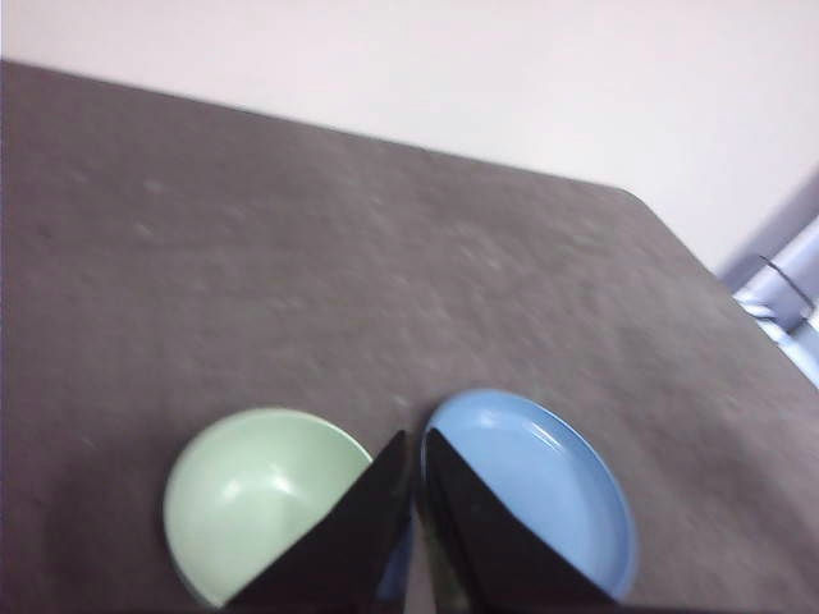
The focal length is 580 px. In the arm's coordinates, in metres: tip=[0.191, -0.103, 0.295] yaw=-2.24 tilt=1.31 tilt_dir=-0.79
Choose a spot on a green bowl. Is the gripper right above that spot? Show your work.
Green bowl: at (262, 473)
Where the gripper would land: below the image
Gap right in the image ≈ -0.008 m
Gap up in the image ≈ 0.167 m
Image right, in the arm's axes = (cos(yaw), sin(yaw)) = (cos(-2.24), sin(-2.24)) = (-0.620, -0.784)
Image up, in the arm's axes = (-sin(yaw), cos(yaw)) = (0.784, -0.620)
Move = gap right · image right + gap up · image up = -0.008 · (-0.620, -0.784) + 0.167 · (0.784, -0.620) = (0.136, -0.097) m
New position = tip + move = (0.191, -0.103) + (0.136, -0.097) = (0.327, -0.200) m
Length of the move = √(0.136² + (-0.097)²) = 0.167 m
Lined up (within 0.02 m)? 0.167 ≥ 0.02, so no
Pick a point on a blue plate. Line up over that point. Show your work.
Blue plate: at (530, 457)
Where the gripper would land: below the image
Gap right in the image ≈ 0.227 m
Gap up in the image ≈ 0.265 m
Image right, in the arm's axes = (cos(yaw), sin(yaw)) = (cos(-2.24), sin(-2.24)) = (-0.620, -0.784)
Image up, in the arm's axes = (-sin(yaw), cos(yaw)) = (0.784, -0.620)
Move = gap right · image right + gap up · image up = 0.227 · (-0.620, -0.784) + 0.265 · (0.784, -0.620) = (0.067, -0.342) m
New position = tip + move = (0.191, -0.103) + (0.067, -0.342) = (0.258, -0.445) m
Length of the move = √(0.067² + (-0.342)²) = 0.349 m
Lined up to begin with (within 0.02 m)? 0.349 ≥ 0.02, so no
